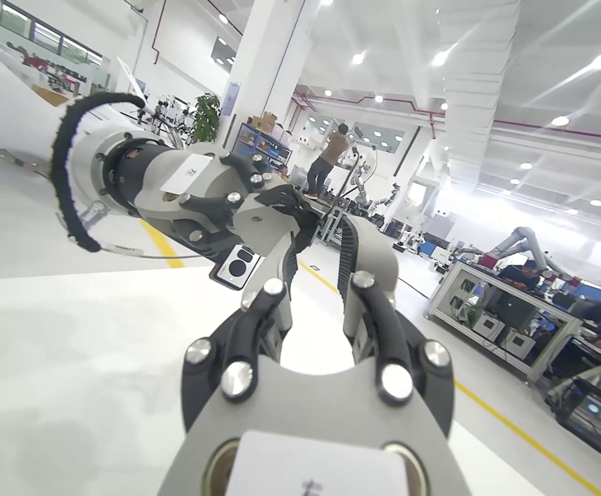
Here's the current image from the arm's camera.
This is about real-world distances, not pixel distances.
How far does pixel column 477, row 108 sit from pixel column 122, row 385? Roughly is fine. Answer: Looks like 566 cm.
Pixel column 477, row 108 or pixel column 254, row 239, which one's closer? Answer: Pixel column 254, row 239 is closer.
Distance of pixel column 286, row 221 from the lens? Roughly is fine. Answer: About 13 cm from the camera.
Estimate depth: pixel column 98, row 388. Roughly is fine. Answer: 25 cm, roughly.
